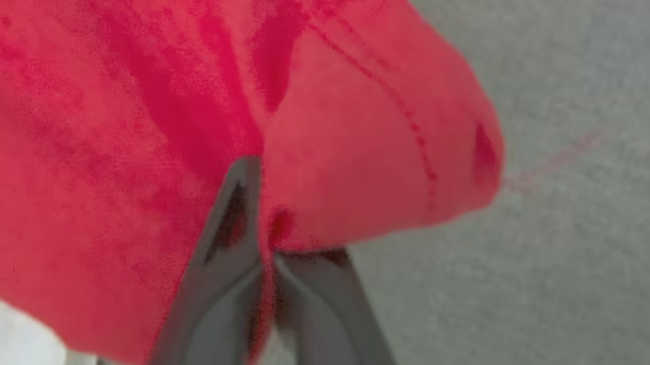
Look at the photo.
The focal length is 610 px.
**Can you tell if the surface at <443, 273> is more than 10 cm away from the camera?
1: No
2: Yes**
2

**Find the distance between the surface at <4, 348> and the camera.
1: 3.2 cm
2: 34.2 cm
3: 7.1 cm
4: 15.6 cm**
4

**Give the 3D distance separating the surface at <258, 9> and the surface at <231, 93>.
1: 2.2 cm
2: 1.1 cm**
1

